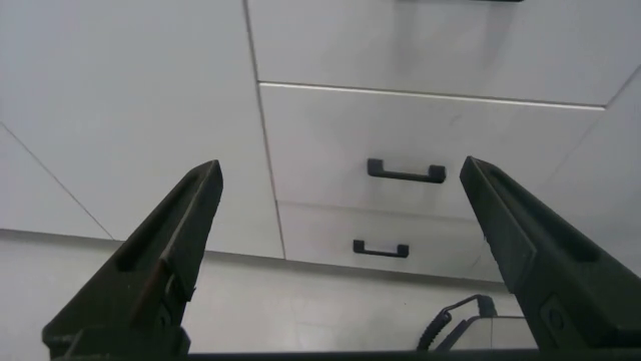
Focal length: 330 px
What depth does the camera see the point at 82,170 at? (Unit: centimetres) approx. 49.4 centimetres
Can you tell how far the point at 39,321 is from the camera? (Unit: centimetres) approx. 66.0 centimetres
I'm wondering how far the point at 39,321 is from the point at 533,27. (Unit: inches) approx. 37.3 inches
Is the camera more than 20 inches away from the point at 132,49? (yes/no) no
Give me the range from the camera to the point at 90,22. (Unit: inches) approx. 12.1 inches
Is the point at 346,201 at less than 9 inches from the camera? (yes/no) no
